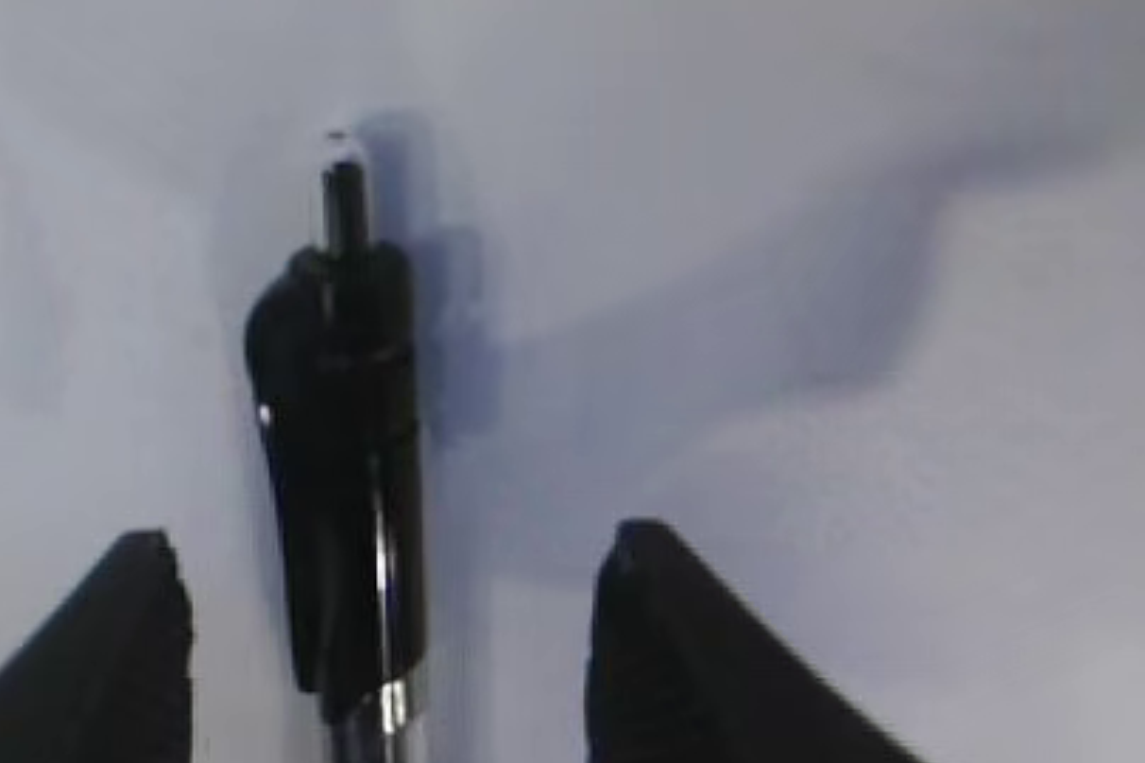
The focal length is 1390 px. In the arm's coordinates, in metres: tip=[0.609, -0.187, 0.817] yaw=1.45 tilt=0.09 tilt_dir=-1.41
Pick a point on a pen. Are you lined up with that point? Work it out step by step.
Pen: pixel (333, 364)
Spot straight below the gripper: (384, 492)
Error right in the image ≈ -0.006 m
Error up in the image ≈ 0.012 m
Image right, in the arm's axes = (cos(yaw), sin(yaw)) = (cos(1.45), sin(1.45)) = (0.121, 0.993)
Image up, in the arm's axes = (-sin(yaw), cos(yaw)) = (-0.993, 0.121)
Move = error right × image right + error up × image up = -0.006 × (0.121, 0.993) + 0.012 × (-0.993, 0.121) = (-0.013, -0.005) m
Target = tip + move = (0.609, -0.187) + (-0.013, -0.005) = (0.596, -0.192) m
Distance to move = √((-0.013)² + (-0.005)²) = 0.014 m
Lined up (within 0.02 m)? 0.014 < 0.02, so yes
